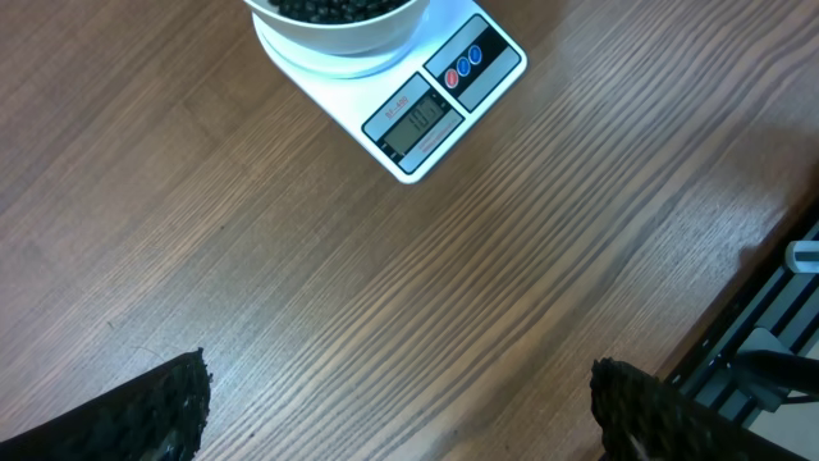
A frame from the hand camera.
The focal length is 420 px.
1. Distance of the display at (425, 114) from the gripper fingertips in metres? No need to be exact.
0.27 m
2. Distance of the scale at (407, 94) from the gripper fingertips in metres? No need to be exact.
0.28 m
